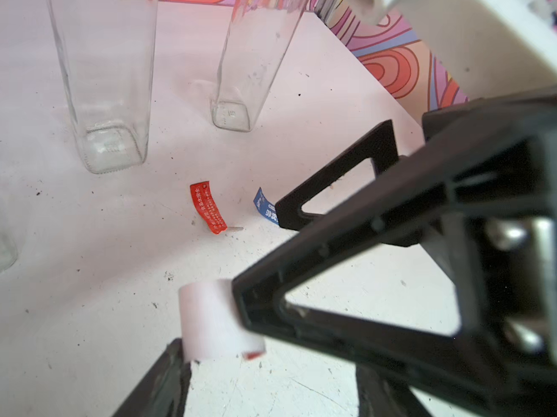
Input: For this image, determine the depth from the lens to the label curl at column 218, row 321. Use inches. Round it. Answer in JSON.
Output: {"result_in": 4}
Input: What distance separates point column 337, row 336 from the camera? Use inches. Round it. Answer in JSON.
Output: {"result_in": 3}
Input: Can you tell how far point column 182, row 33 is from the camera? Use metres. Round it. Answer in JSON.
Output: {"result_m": 0.41}
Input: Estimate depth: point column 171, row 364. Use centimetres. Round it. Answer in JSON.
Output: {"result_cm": 8}
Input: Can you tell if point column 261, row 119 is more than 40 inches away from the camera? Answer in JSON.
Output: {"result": false}
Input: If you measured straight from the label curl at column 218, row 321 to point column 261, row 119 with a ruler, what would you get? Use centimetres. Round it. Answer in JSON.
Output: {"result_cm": 33}
